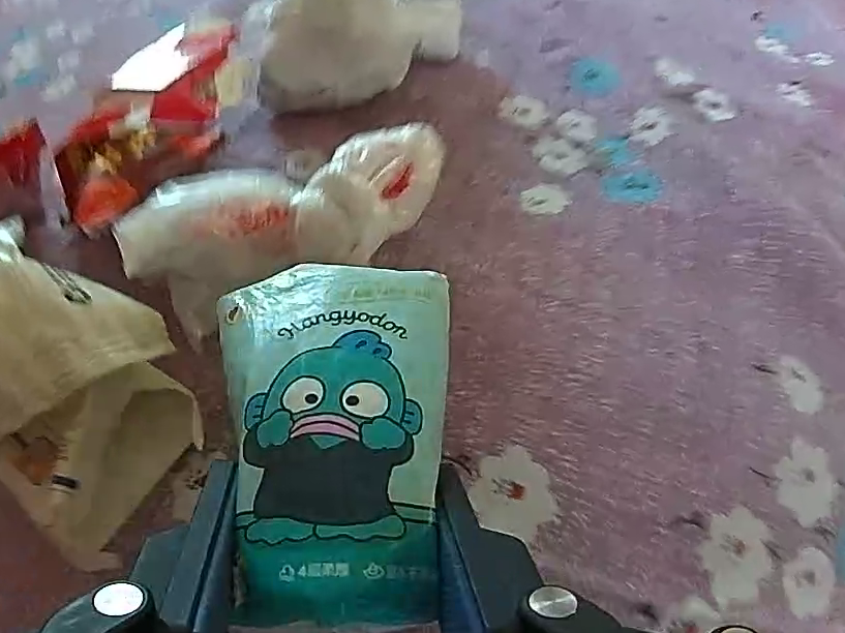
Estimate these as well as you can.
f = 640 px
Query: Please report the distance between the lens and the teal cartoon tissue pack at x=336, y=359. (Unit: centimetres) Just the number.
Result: 11.2
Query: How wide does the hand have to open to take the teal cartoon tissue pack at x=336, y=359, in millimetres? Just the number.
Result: 35
